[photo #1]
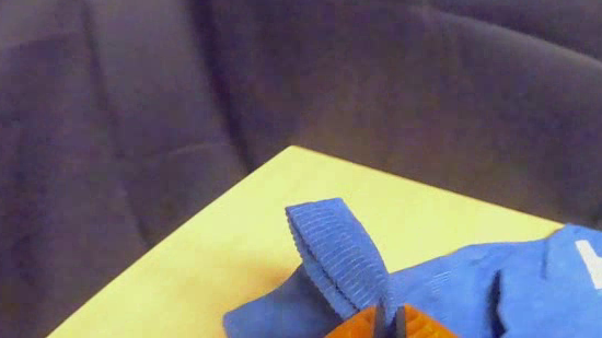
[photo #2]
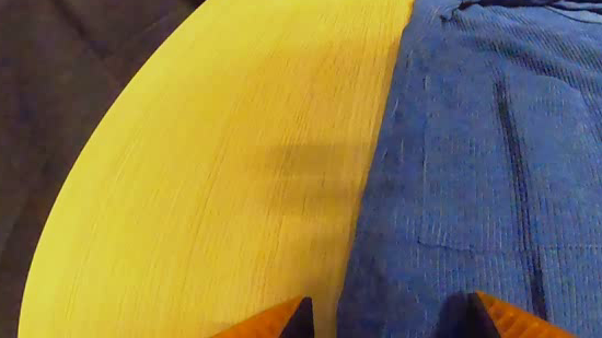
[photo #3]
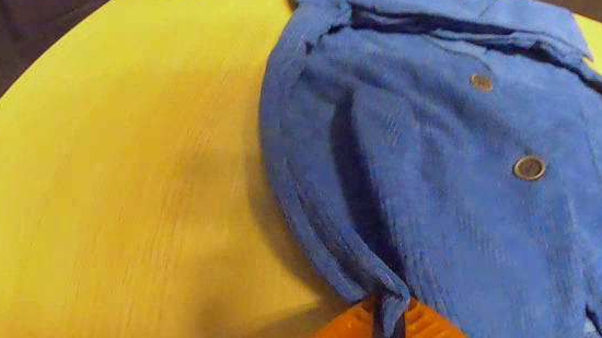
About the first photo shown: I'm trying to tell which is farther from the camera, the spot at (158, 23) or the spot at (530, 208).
the spot at (158, 23)

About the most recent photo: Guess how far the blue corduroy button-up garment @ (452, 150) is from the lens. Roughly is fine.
20 cm

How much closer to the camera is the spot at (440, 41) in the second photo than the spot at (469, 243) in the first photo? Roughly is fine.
11 cm

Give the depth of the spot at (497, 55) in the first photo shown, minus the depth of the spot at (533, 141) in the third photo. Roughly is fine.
11 cm

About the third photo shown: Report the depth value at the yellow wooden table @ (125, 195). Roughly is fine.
21 cm

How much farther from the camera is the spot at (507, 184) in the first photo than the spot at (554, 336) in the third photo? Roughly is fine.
28 cm

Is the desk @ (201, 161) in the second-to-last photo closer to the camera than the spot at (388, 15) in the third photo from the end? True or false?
true

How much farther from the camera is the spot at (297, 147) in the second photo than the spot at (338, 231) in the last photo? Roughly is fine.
7 cm

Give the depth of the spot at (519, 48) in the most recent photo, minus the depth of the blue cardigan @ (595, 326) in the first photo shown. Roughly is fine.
10 cm

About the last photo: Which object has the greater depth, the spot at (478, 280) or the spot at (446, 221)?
the spot at (446, 221)

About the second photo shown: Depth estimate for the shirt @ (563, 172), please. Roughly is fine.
16 cm

